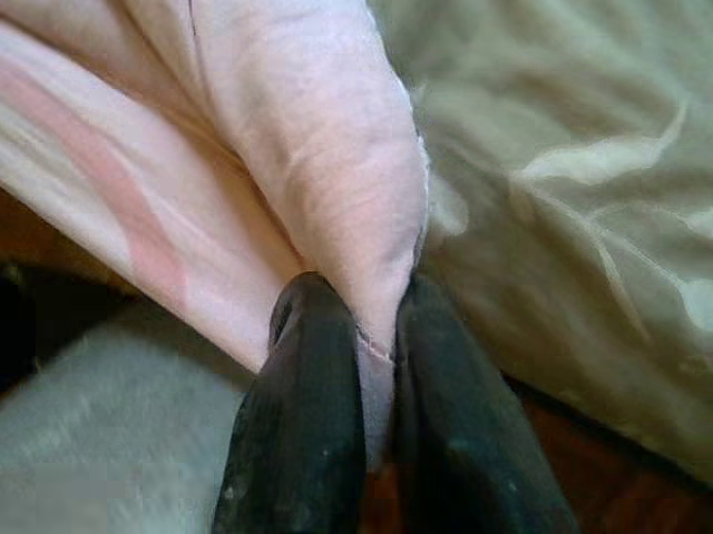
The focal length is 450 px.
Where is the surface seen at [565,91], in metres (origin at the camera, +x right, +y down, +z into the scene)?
(0.094, -0.074, 0.193)

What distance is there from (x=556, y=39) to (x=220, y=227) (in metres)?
0.17

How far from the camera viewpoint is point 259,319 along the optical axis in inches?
4.43

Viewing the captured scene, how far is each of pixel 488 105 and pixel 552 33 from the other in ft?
0.13

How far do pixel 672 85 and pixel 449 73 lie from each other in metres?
0.10

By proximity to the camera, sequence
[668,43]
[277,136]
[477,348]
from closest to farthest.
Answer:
[477,348] → [277,136] → [668,43]

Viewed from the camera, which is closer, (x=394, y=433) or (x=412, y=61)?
(x=394, y=433)

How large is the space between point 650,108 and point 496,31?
0.247 feet

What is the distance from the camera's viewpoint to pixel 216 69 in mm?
107

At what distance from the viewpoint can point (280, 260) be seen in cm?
11.8

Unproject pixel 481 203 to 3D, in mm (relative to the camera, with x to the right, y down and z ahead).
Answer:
(59, -26, 201)

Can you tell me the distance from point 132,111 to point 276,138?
0.08 metres

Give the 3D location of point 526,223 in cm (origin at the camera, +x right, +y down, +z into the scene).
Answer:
(7.7, -1.6, 19.4)

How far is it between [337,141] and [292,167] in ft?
0.04

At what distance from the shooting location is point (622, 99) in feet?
0.63

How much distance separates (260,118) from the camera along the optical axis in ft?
0.32

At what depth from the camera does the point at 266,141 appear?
9.5cm

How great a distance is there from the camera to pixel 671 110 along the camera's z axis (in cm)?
19.0

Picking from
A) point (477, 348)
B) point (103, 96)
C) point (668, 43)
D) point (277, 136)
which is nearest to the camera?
point (477, 348)

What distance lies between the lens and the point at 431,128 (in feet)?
0.66

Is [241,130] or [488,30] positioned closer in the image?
[241,130]

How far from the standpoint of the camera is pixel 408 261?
7.8 cm

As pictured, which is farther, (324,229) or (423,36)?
(423,36)
